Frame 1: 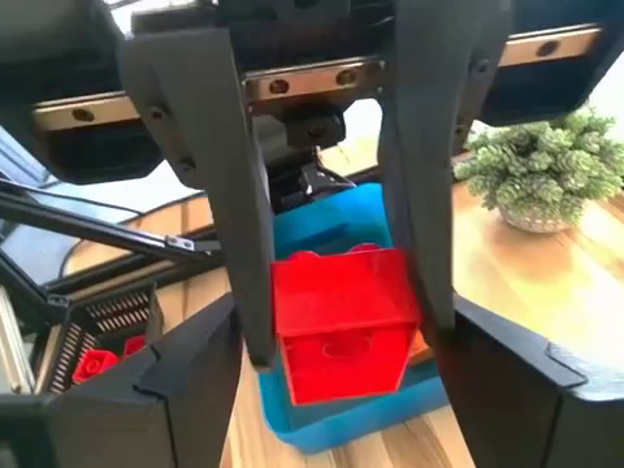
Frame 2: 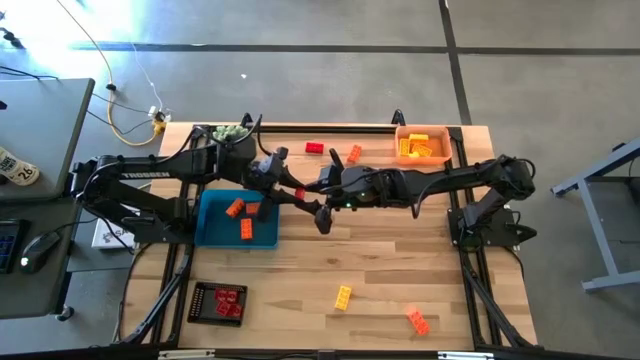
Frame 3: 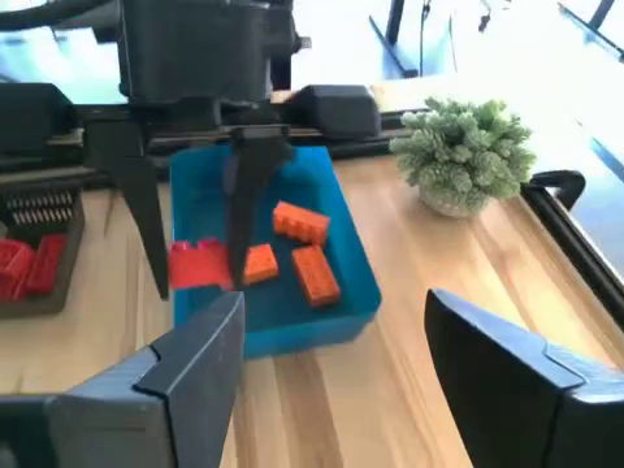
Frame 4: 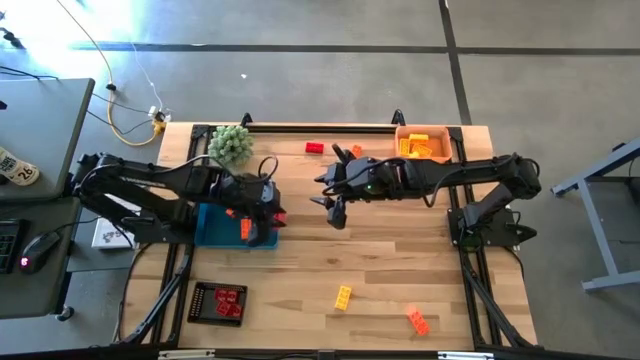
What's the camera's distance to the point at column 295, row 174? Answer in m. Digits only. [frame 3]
0.563
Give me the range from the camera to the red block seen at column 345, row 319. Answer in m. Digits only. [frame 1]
0.098
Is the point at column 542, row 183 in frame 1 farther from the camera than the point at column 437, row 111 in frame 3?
no
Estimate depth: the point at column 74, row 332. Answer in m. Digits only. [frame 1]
0.481
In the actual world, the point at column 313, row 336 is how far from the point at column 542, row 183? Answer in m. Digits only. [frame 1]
0.372
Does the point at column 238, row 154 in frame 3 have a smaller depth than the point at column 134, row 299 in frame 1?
yes
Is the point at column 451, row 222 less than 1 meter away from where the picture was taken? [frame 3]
yes
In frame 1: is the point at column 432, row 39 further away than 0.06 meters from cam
yes
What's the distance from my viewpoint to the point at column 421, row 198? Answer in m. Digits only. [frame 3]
0.548
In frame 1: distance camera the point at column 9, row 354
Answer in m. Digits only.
0.475
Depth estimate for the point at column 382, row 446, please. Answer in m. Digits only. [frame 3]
0.369
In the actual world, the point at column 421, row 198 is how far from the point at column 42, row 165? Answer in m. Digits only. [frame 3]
0.508
